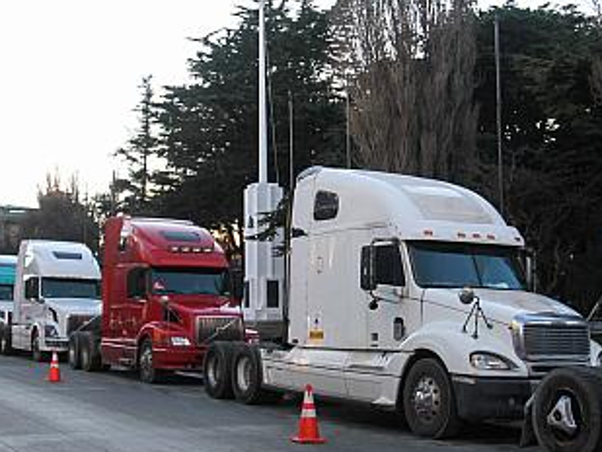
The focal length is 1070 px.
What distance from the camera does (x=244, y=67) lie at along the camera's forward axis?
4168 centimetres

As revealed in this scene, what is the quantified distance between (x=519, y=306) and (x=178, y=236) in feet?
39.7

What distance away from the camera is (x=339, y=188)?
1530 centimetres

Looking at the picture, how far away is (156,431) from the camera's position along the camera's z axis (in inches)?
548

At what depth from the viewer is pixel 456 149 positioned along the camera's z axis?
91.9 ft

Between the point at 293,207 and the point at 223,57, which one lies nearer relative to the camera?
the point at 293,207

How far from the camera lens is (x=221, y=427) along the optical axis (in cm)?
1450

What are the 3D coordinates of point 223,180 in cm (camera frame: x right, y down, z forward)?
(-307, -180, 4192)

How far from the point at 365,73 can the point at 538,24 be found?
10.5m

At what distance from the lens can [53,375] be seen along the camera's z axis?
2221cm

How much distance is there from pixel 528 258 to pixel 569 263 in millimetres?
31855

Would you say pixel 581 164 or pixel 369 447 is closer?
pixel 369 447

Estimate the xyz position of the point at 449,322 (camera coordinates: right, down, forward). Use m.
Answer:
(1.83, 1.19, 13.29)

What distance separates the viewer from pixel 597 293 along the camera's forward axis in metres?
56.9

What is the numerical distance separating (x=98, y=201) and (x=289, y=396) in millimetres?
54807

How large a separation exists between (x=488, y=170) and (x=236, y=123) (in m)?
14.9

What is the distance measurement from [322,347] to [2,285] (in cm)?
2501

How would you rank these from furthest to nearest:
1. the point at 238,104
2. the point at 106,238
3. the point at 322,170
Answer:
the point at 238,104, the point at 106,238, the point at 322,170

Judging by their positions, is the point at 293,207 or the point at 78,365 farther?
the point at 78,365

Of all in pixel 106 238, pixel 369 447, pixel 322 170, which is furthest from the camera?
pixel 106 238

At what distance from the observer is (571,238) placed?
1481 inches

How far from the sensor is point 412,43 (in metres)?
27.8

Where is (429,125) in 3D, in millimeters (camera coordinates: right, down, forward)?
(3312, -2589, 27560)
